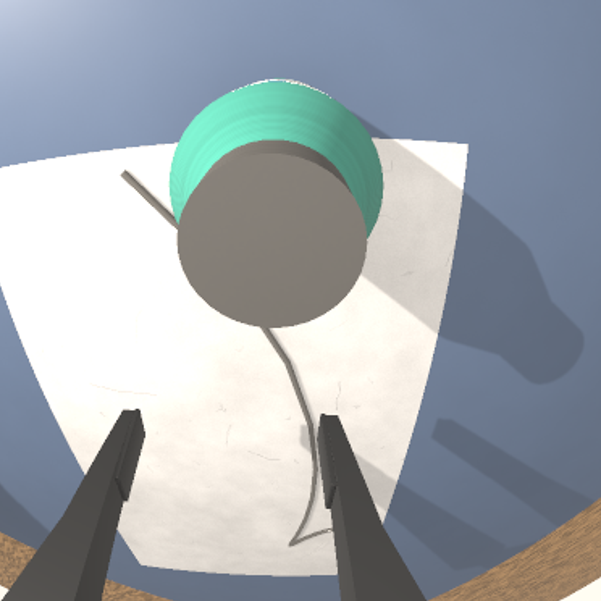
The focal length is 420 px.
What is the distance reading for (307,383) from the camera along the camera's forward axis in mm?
217

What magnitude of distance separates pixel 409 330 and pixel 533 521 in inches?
11.37

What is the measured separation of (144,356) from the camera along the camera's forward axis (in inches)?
8.11

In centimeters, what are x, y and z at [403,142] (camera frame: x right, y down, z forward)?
(4.1, -6.2, 15.5)

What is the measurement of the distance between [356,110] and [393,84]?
18 mm

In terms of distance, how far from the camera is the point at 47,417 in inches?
9.15

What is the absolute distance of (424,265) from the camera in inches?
7.23

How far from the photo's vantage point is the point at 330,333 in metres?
0.201

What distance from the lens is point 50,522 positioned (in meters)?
0.312

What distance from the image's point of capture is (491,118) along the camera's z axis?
15.0cm

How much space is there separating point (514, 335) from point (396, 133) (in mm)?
125

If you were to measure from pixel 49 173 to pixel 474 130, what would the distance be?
0.592 feet

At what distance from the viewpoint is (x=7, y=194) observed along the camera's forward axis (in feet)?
0.515

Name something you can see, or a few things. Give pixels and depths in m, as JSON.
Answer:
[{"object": "bottle", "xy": [275, 202], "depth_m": 0.061}]

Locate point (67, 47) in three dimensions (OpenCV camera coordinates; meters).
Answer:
(-0.091, -0.102, 0.128)
